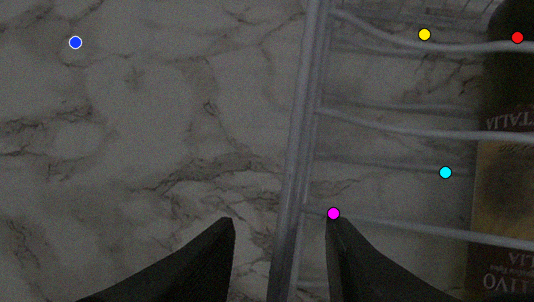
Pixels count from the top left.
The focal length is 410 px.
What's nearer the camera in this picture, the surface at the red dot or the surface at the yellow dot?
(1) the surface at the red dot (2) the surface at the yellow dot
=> (1) the surface at the red dot
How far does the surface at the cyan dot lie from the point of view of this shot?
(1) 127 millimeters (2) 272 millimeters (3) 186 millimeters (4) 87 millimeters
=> (2) 272 millimeters
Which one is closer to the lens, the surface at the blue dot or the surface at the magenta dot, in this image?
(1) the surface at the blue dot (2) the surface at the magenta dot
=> (2) the surface at the magenta dot
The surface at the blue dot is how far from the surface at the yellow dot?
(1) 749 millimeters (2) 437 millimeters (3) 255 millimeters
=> (3) 255 millimeters
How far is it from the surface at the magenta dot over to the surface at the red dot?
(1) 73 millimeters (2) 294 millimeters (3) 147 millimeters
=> (3) 147 millimeters
